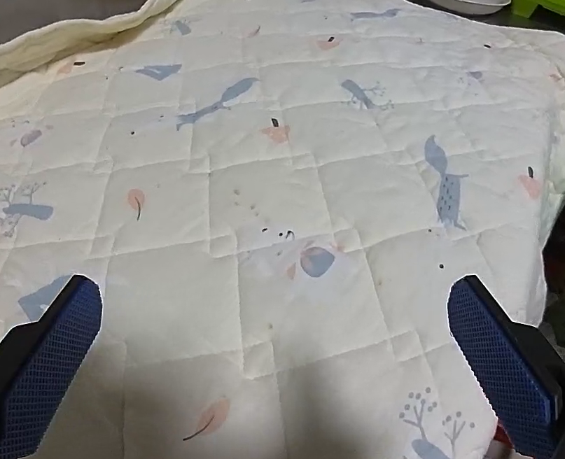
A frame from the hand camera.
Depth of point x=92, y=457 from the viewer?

17.1 cm

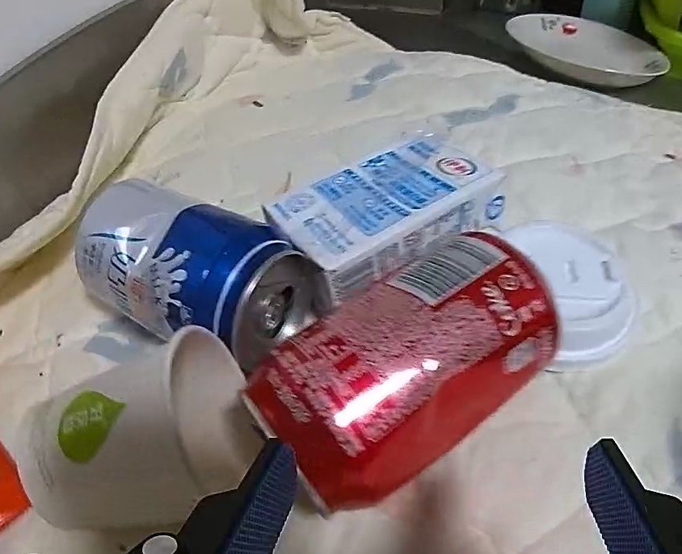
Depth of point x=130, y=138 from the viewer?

33.6 cm

